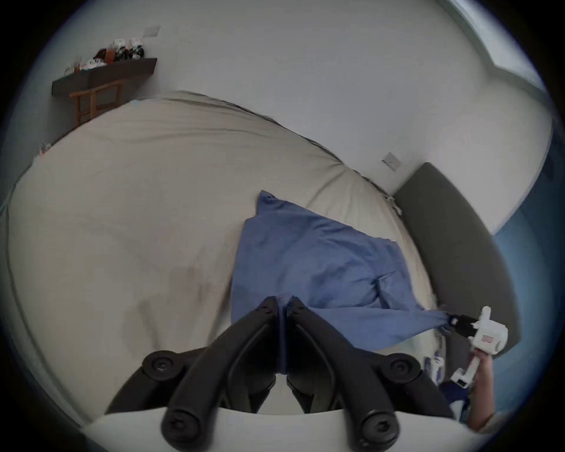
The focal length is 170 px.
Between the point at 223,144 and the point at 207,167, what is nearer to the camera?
the point at 207,167

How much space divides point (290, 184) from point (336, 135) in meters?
0.776

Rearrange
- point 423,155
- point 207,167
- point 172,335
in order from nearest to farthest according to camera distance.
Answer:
point 172,335, point 207,167, point 423,155

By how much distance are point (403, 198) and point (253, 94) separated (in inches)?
55.23

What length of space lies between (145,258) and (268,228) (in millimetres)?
265

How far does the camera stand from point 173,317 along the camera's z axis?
188 millimetres

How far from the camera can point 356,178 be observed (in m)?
1.072

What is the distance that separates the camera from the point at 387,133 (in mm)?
950

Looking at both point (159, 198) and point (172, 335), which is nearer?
point (172, 335)

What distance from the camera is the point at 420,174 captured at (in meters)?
1.047

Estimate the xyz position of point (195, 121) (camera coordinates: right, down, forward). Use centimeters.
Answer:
(-36.6, -44.5, 55.4)

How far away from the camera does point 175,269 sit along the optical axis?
233mm

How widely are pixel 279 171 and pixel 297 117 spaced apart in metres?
0.671

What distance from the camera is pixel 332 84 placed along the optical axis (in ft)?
2.536

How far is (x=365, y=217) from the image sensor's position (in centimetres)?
72.1

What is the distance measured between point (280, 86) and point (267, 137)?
455mm

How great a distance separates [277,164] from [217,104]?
2.182 feet

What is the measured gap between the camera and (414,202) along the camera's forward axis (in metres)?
1.057

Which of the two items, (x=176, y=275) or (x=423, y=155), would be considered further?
(x=423, y=155)

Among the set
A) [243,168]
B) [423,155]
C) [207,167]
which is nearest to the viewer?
[207,167]

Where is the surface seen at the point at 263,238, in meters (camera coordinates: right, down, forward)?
(-0.042, 0.026, 0.360)

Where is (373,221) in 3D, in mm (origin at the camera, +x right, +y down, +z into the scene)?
(449, -28, 749)

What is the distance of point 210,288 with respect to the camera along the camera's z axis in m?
0.246
